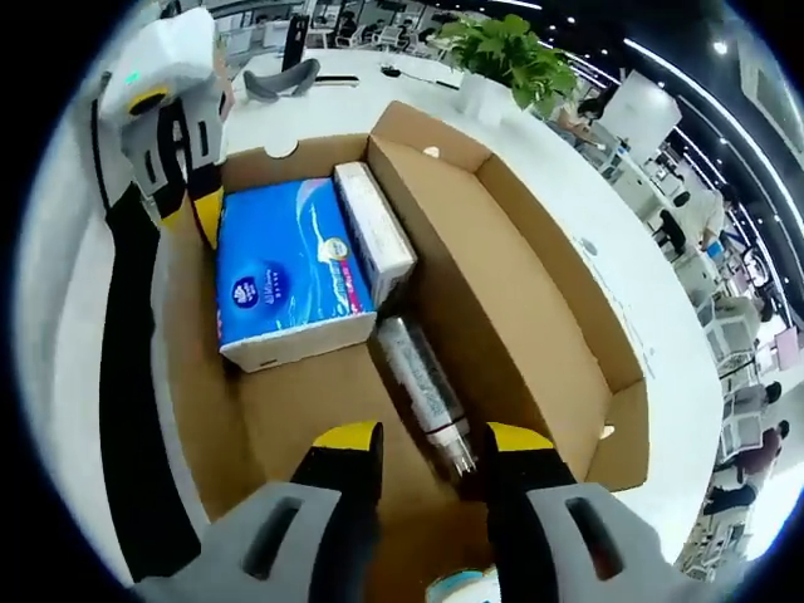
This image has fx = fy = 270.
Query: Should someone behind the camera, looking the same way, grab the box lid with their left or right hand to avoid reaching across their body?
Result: right
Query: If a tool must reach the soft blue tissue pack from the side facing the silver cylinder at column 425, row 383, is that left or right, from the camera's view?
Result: right
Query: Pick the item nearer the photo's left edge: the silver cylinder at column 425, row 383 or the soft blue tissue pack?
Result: the soft blue tissue pack
